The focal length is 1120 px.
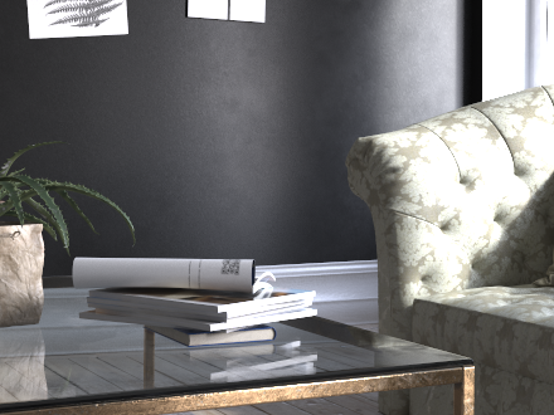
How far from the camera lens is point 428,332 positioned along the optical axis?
3.51 m

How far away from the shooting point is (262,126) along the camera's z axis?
5.49 meters

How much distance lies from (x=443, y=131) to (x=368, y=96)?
1.91 m

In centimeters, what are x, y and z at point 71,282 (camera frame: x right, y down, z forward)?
(-52, 19, 278)

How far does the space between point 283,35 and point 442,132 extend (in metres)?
1.84

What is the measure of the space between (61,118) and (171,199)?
66cm

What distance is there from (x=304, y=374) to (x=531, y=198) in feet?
7.80

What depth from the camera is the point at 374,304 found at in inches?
227

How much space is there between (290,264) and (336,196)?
427 millimetres

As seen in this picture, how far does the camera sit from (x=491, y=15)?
5946mm

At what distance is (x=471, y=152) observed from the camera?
12.5 feet

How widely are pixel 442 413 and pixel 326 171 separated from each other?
241 cm

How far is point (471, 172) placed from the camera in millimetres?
3783

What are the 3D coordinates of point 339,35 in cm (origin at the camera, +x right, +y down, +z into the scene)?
(31, -86, 565)

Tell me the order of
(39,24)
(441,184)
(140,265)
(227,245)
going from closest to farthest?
(140,265) → (441,184) → (39,24) → (227,245)

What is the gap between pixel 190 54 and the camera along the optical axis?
5.30 m

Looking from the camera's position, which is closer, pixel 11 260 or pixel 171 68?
pixel 11 260

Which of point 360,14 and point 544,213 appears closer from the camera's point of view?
point 544,213

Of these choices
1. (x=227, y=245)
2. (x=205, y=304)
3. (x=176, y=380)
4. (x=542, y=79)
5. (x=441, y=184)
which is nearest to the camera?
(x=176, y=380)

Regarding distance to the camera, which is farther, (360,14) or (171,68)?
(360,14)

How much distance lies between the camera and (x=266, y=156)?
18.1 feet

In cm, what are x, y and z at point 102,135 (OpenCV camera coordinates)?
(-80, -33, 512)

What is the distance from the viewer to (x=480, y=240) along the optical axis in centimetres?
375
